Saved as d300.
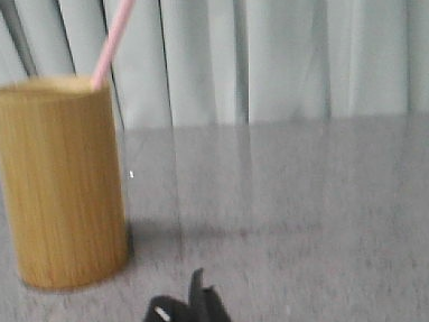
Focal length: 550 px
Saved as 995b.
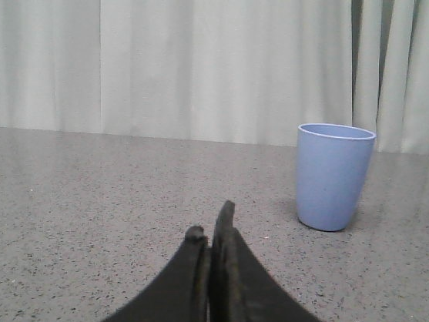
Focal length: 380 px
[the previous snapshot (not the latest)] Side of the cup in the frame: left.
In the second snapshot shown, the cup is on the right.
